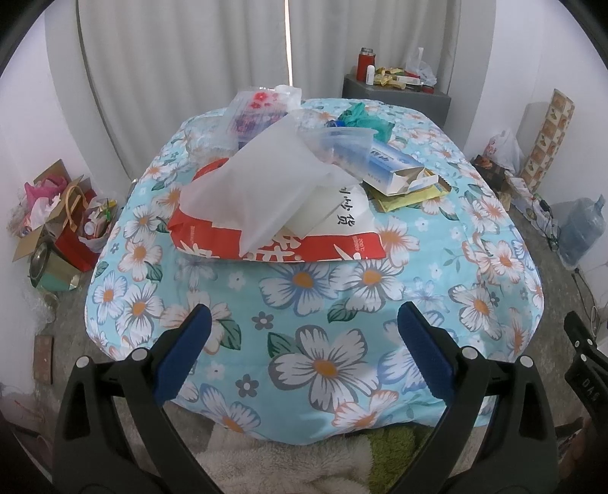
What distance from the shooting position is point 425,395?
0.438 feet

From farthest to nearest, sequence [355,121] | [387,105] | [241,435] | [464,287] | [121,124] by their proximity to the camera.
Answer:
1. [121,124]
2. [387,105]
3. [355,121]
4. [464,287]
5. [241,435]

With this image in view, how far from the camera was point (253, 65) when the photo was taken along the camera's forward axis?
855 mm

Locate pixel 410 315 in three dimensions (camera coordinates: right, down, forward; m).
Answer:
(0.047, 0.033, 0.094)

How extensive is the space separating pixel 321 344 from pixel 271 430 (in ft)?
0.257

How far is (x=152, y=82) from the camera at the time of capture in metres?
0.772

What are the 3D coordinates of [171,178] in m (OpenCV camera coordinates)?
(-0.208, -0.099, 0.310)

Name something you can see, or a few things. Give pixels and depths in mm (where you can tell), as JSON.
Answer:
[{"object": "yellow wrapper", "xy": [414, 197], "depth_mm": 256}, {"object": "frosted white plastic pouch", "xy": [258, 193], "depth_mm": 169}, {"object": "big red-and-white bag", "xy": [281, 246], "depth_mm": 211}, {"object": "crumpled green bag", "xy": [363, 118], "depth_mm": 319}, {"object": "floral tablecloth", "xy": [304, 289], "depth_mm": 202}, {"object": "clear plastic cup", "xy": [343, 139]}]

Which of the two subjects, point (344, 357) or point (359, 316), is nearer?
point (344, 357)

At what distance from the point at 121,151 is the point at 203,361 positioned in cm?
142.4

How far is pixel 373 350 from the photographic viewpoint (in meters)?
0.156

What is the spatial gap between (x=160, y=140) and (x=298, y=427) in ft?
4.580

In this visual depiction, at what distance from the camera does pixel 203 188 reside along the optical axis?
0.593 ft

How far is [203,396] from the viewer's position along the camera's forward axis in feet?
0.453

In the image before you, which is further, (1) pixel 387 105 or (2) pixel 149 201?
(1) pixel 387 105

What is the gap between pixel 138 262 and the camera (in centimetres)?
21.8

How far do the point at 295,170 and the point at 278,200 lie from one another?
2.5cm

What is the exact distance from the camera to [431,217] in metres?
0.248
